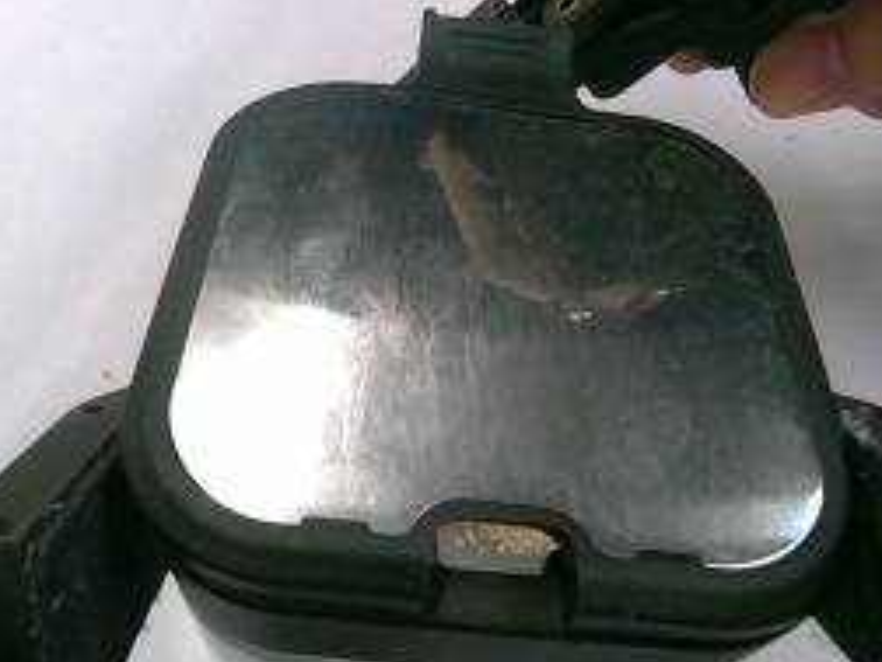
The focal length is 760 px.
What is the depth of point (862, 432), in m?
0.082
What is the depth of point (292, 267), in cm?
8.2
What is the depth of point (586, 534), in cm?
6.9
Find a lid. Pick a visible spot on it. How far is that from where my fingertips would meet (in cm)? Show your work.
Where the fingertips would meet: pixel (459, 430), depth: about 11.2 cm
Lid: pixel (481, 373), depth: about 7.7 cm
Ahead = object depth - fingertip depth = 7.7 - 11.2 = -3.5 cm
Right of the fingertips: about -0.1 cm
Down from the fingertips: about -0.6 cm
Total distance = sqrt(ahead^2 + right^2 + down^2) = sqrt((-3.5)^2 + (-0.1)^2 + (-0.6)^2) = 3.6 cm
